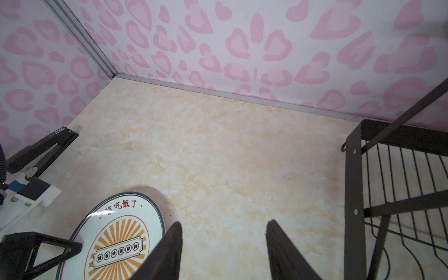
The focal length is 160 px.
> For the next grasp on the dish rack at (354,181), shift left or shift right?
right
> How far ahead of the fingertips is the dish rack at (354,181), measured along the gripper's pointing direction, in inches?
5in
